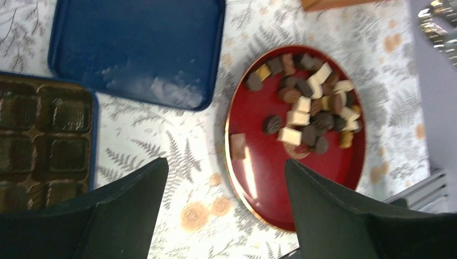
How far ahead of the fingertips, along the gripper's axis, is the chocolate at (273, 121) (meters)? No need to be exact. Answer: 0.16 metres
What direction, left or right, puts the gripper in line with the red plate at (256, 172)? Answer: right
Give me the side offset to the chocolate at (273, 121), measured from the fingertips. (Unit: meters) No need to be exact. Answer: 0.07 metres to the right
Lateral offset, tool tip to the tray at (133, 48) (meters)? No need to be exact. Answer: 0.12 metres to the left
